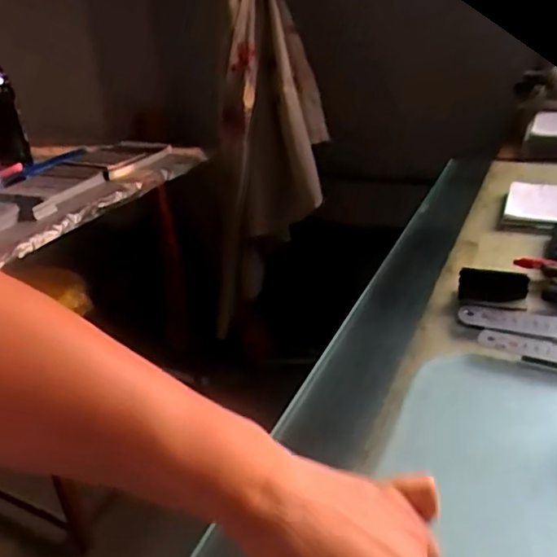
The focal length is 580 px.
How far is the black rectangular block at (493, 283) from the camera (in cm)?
63.8
